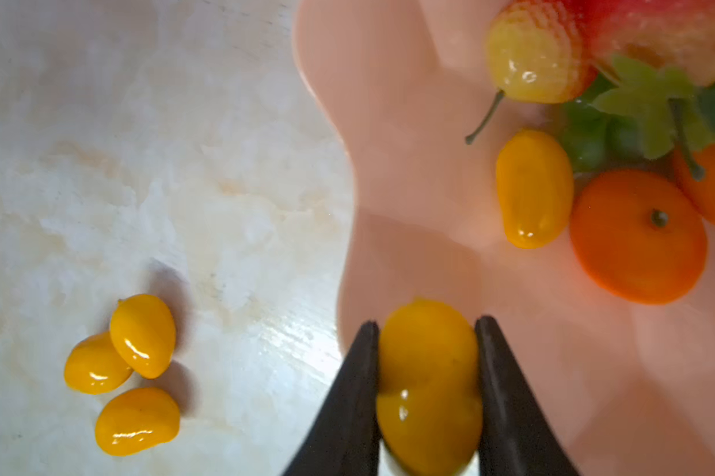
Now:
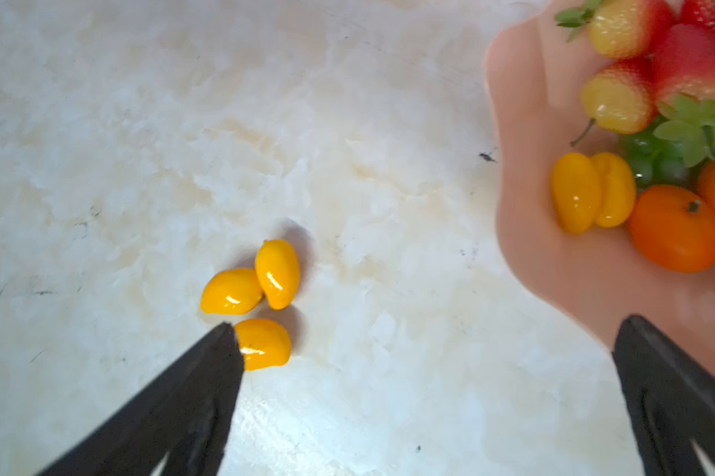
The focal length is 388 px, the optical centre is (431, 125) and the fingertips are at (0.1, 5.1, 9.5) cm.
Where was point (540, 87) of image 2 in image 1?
[424, 42]
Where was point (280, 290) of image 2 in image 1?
[148, 359]
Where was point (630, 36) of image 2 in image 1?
out of view
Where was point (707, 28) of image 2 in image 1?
out of view
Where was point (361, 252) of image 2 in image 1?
[243, 291]
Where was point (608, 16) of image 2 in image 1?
out of view
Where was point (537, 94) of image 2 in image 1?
[423, 53]
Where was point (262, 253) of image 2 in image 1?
[115, 319]
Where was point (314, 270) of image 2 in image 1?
[193, 319]
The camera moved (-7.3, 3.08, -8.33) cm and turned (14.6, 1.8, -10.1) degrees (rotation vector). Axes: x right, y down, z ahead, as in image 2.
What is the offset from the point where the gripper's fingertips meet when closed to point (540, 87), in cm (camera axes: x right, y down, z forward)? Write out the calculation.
In image 1: (424, 42)
Lens distortion: small
Without the rotation = (424, 42) rotated by (-14.6, -1.8, 10.1) degrees = (418, 141)
Disparity in x = 418 - 540 = -122 px
Pixels from centre = 418 - 431 = -13 px
Depth = (focal length * move right - pixels from centre * move ahead) / disparity = (388 * (-7.3) - (-13) * (-8.33)) / (-122) = (-2832.4 - 108.29) / (-122) = -2940.69 / (-122) = 24.1 cm
Right of the camera: about 6.8 cm
Down from the camera: about -2.2 cm
From the fingertips = (right, down, depth) - fingertips = (6.8, -2.2, 24.1) - (0.1, 5.1, 9.5) = (6.7, -7.3, 14.6) cm
Would closing now pinch that exact spot? no
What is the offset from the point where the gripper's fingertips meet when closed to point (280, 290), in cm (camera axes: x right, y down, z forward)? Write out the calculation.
In image 1: (148, 359)
Lens distortion: small
Without the rotation = (148, 359) rotated by (-14.6, -1.8, 10.1) degrees = (12, 458)
Disparity in x = 12 - 280 = -268 px
Pixels from centre = 12 - 431 = -419 px
Depth = (focal length * move right - pixels from centre * move ahead) / disparity = (388 * (-7.3) - (-419) * (-8.33)) / (-268) = (-2832.4 - 3490.27) / (-268) = -6322.67 / (-268) = 23.6 cm
Right of the camera: about -9.2 cm
Down from the camera: about 9.4 cm
From the fingertips = (right, down, depth) - fingertips = (-9.2, 9.4, 23.6) - (0.1, 5.1, 9.5) = (-9.3, 4.3, 14.1) cm
Would closing now pinch that exact spot? no
